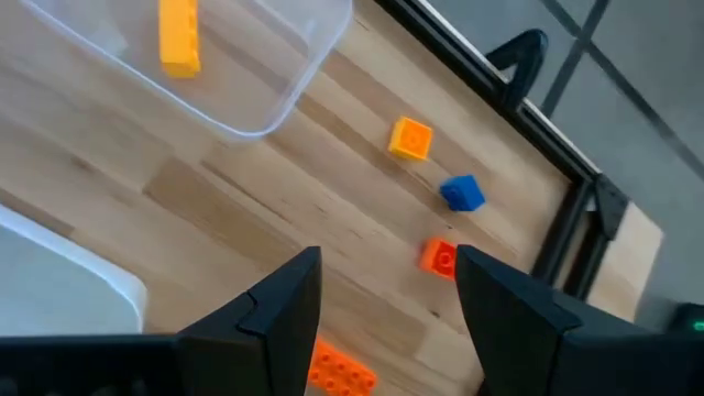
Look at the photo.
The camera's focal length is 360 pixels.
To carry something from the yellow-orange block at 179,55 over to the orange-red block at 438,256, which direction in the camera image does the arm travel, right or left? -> right
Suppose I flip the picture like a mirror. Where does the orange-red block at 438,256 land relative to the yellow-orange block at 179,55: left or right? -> left
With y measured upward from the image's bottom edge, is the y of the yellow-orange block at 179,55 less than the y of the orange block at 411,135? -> no
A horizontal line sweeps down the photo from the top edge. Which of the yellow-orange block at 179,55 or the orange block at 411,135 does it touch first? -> the yellow-orange block
